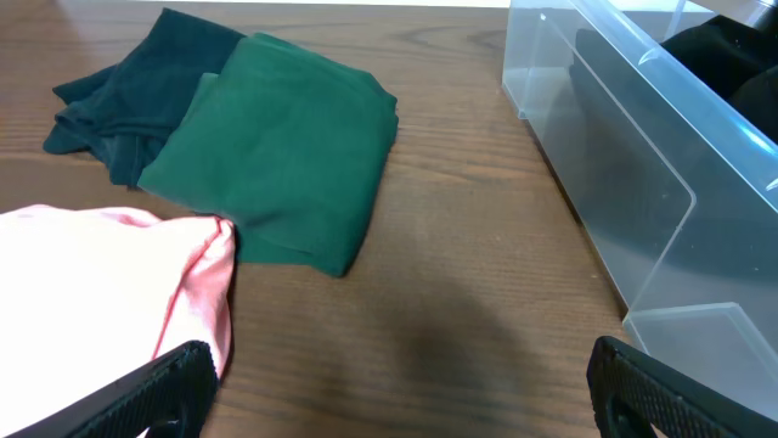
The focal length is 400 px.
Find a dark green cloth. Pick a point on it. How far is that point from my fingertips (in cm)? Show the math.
Where the fingertips would meet: pixel (388, 359), depth ≈ 9.5 cm
Dark green cloth: pixel (271, 159), depth ≈ 23.8 cm
Forward = object depth - fingertip depth = 23.8 - 9.5 = 14.3 cm
Right of the fingertips ≈ -7.2 cm
Down from the fingertips ≈ -7.0 cm
Total distance = sqrt(forward^2 + right^2 + down^2) = sqrt(14.3^2 + (-7.2)^2 + (-7.0)^2) = 17.5 cm
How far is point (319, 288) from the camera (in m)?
0.250
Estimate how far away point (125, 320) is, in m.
0.185
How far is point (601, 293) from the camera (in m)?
0.246
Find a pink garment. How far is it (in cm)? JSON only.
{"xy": [114, 274], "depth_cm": 20.1}
